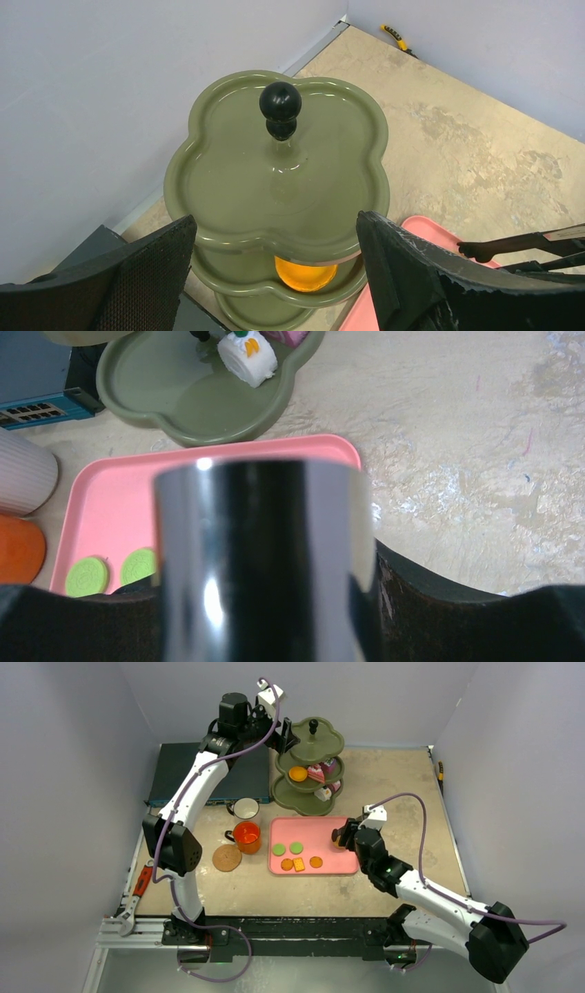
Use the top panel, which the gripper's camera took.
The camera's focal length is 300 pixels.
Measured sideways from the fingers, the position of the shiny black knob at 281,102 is 0.3 cm left.
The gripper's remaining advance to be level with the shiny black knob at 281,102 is 8.4 cm.
